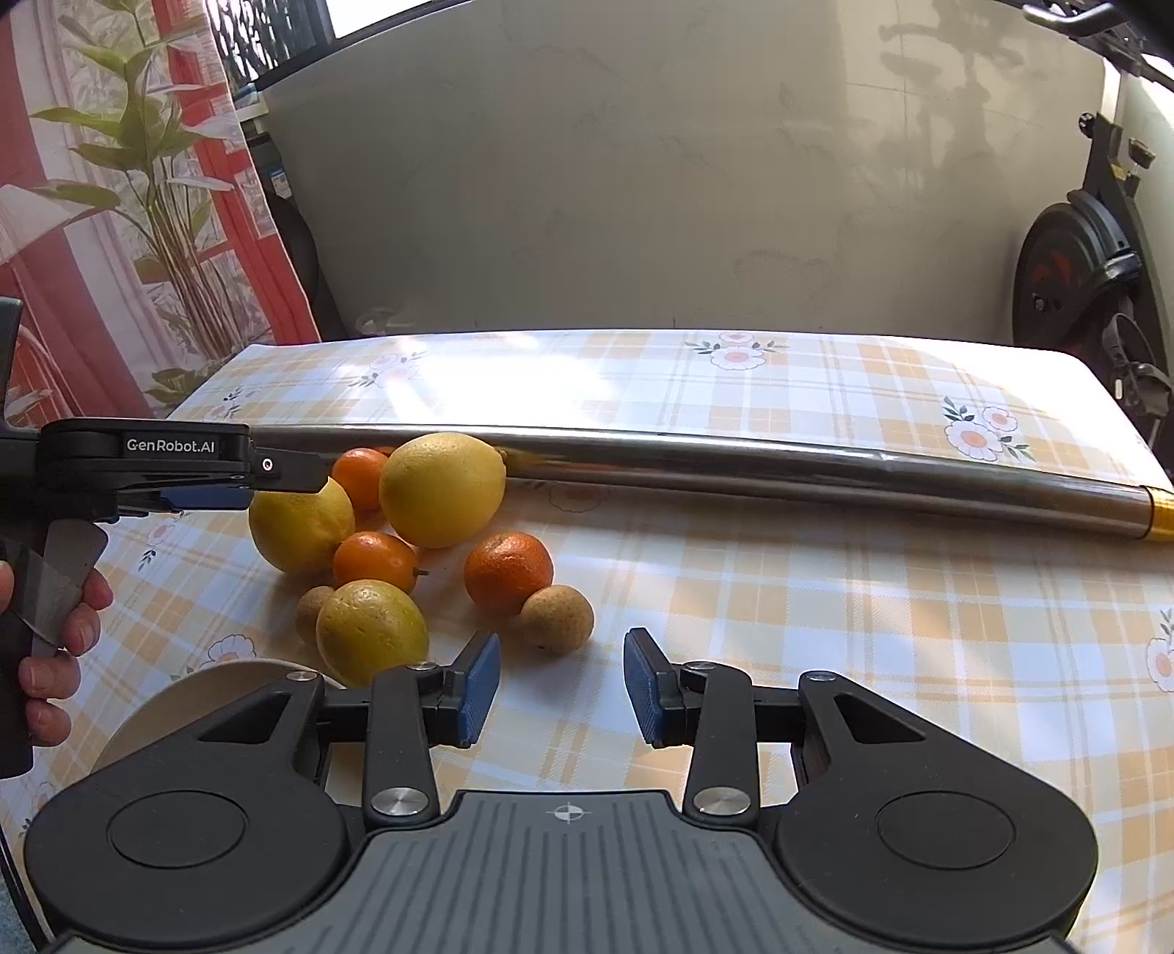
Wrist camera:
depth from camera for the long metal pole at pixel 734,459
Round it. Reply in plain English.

Roughly 10 in from the viewpoint.

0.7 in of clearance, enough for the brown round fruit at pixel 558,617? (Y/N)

N

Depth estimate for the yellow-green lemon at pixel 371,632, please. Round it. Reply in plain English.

8 in or so.

